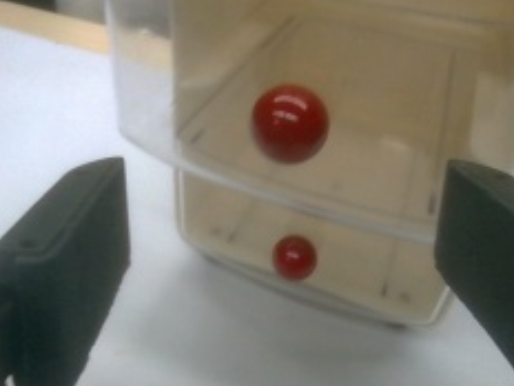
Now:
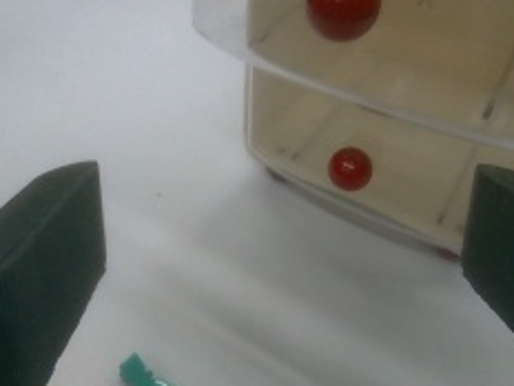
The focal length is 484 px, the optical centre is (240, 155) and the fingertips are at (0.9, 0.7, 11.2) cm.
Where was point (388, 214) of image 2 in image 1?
[335, 292]
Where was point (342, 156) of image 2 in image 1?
[286, 245]
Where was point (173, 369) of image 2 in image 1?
out of view
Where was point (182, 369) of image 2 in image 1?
out of view
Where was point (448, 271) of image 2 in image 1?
[397, 342]
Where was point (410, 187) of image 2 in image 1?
[353, 263]
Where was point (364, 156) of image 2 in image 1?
[308, 244]
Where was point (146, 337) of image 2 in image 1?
out of view
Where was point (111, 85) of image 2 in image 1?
[22, 169]
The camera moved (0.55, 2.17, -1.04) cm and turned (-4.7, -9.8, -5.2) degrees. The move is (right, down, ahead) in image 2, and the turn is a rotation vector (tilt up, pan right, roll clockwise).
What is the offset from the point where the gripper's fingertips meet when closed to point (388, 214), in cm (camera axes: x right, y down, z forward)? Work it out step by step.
Match in image 1: (335, 292)
Lens distortion: small
With the camera's turn undone = (335, 292) rotated by (4.7, 9.8, 5.2) degrees = (410, 267)
Parallax in y = 267 - 214 = 53 px
Pixels from centre = 267 - 155 = 112 px
Depth = (focal length * move down - pixels from centre * move ahead) / parallax = (484 * 2.17 - 112 * (-1.04)) / 53 = (1050.28 - (-116.48)) / 53 = 1166.76 / 53 = 22.0 cm
Right of the camera = (x - centre x) * depth / focal length = (388 - 240) * 22.0 / 484 = 6.7 cm
Down from the camera = (y - centre y) * depth / focal length = (214 - 155) * 22.0 / 484 = 2.7 cm
Offset = (right, down, depth) - fingertips = (6.7, 2.7, 22.0) - (0.9, 0.7, 11.2) = (5.8, 2.0, 10.8) cm
Between the fingers? no
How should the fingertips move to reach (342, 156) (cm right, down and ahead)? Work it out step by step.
Match in image 1: (286, 245)
Lens distortion: small
With the camera's turn undone = (286, 245) rotated by (4.7, 9.8, 5.2) degrees = (364, 214)
Parallax in y = 214 - 156 = 58 px
Pixels from centre = 214 - 155 = 59 px
Depth = (focal length * move down - pixels from centre * move ahead) / parallax = (484 * 2.17 - 59 * (-1.04)) / 58 = (1050.28 - (-61.36)) / 58 = 1111.64 / 58 = 19.2 cm
Right of the camera = (x - centre x) * depth / focal length = (342 - 240) * 19.2 / 484 = 4.0 cm
Down from the camera = (y - centre y) * depth / focal length = (156 - 155) * 19.2 / 484 = 0.0 cm
Offset = (right, down, depth) - fingertips = (4.0, 0.0, 19.2) - (0.9, 0.7, 11.2) = (3.1, -0.7, 8.0) cm
Between the fingers? no
